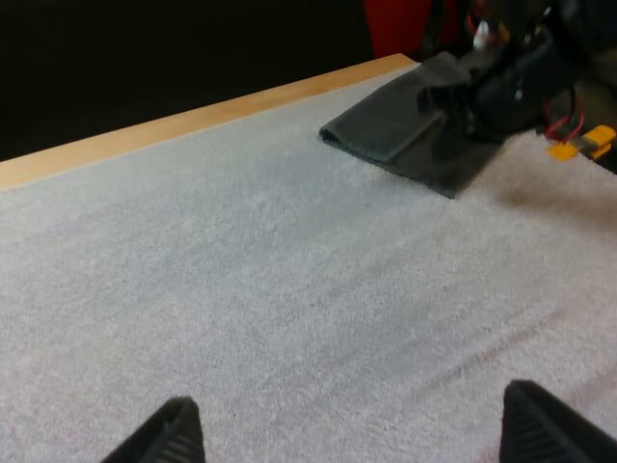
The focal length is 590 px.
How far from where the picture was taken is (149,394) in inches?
16.81

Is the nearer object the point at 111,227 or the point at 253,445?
the point at 253,445

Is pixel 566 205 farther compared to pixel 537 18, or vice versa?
pixel 566 205

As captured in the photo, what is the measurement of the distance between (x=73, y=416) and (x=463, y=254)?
1.143ft

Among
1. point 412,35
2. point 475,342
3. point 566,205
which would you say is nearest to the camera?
point 475,342

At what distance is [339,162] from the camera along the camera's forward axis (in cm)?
63.3

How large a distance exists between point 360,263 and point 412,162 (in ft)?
0.518

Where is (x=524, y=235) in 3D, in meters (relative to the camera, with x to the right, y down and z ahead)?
(0.196, -0.005, 0.565)

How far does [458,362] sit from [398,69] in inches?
17.97

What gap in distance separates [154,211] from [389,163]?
247 mm

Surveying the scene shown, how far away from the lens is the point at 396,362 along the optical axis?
457mm

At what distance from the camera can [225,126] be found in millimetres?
669

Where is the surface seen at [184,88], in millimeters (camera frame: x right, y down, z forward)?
(-203, -230, 885)

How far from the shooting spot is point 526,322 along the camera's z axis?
491mm

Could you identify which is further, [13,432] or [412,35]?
[412,35]

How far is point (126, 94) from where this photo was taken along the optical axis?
0.841m

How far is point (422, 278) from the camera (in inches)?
20.48

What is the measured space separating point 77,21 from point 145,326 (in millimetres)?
488

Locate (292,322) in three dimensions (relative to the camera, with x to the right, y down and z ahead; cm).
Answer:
(-2.3, 6.6, 47.9)

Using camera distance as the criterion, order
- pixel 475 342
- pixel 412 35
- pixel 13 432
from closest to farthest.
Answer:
pixel 13 432
pixel 475 342
pixel 412 35

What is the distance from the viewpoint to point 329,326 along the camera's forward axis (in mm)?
478

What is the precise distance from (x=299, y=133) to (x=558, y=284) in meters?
0.319

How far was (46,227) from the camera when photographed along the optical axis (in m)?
0.539
